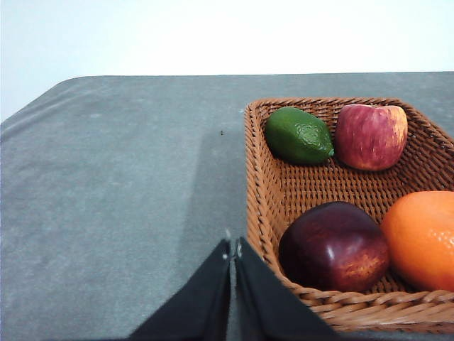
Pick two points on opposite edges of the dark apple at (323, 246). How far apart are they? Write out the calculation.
Physical size ≈ 6.8 cm
Edges: (279, 246), (388, 246)
Size in the image = 388 - 279 = 109 px
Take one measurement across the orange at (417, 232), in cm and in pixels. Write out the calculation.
Physical size ≈ 6.5 cm
Edges: (417, 192), (417, 285)
Size in the image = 285 - 192 = 93 px
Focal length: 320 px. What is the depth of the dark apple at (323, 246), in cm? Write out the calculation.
Distance from the camera = focal length × physical size / size in the image = 320 × 6.8 / 109 = 20.0 cm
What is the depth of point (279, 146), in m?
0.362
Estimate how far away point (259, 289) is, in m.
0.087
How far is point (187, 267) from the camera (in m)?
0.264
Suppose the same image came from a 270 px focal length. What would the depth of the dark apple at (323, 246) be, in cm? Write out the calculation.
Distance from the camera = focal length × physical size / size in the image = 270 × 6.8 / 109 = 16.8 cm
